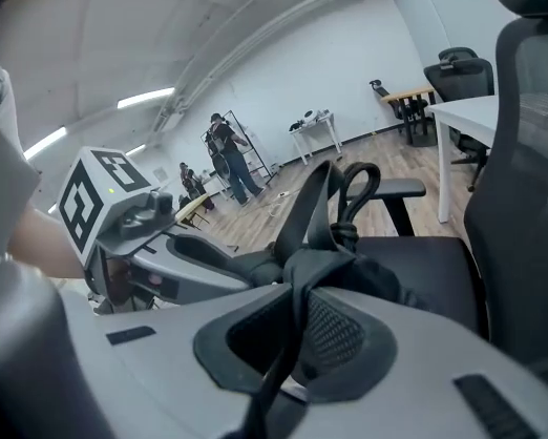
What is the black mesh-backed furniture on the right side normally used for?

It is normally used for sitting on, usually at a desk.

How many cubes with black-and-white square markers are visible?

There is one cube with black-and-white markers.

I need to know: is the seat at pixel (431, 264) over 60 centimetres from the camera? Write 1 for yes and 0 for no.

0

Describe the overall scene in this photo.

This is a tilted, wide-angle view of a bright indoor workspace with white walls, a wood-look floor and long ceiling lights. Grey gripper parts and a knotted black strap fill the foreground, with a cube carrying black-and-white markers on the left. Office chairs, tables and people can be seen further back.

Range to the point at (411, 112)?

172 centimetres or so.

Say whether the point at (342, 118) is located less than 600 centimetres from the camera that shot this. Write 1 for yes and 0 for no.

1

